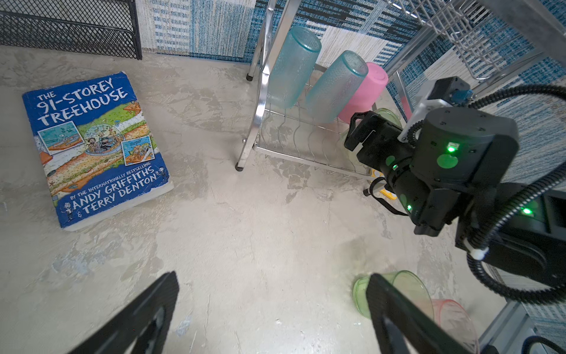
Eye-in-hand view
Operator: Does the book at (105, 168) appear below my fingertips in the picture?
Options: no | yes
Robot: no
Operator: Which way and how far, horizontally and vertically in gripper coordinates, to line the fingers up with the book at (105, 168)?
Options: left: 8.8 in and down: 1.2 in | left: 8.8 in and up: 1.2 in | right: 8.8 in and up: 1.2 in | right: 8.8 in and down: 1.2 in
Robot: left: 8.8 in and down: 1.2 in
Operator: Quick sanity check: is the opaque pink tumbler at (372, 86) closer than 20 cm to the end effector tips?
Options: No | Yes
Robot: No
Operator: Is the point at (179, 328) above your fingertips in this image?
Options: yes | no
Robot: no
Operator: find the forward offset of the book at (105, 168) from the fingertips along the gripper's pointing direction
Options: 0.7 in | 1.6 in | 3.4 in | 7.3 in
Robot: 7.3 in
